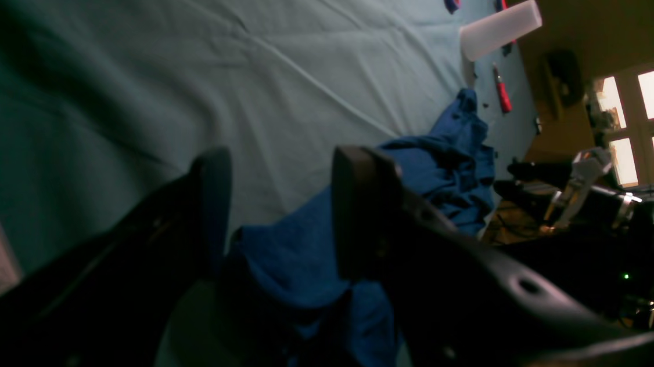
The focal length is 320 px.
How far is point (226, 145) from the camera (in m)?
0.27
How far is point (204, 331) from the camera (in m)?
0.22
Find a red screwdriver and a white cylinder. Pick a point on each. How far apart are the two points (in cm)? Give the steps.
Red screwdriver: pixel (505, 102), depth ≈ 84.0 cm
White cylinder: pixel (503, 26), depth ≈ 67.2 cm
Gap across the image ≈ 16.6 cm
Depth gap = 84.0 − 67.2 = 16.8 cm
Total distance = √(gap across the image² + depth gap²) = √(16.6² + 16.8²) = 23.6 cm
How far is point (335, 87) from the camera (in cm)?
37.4
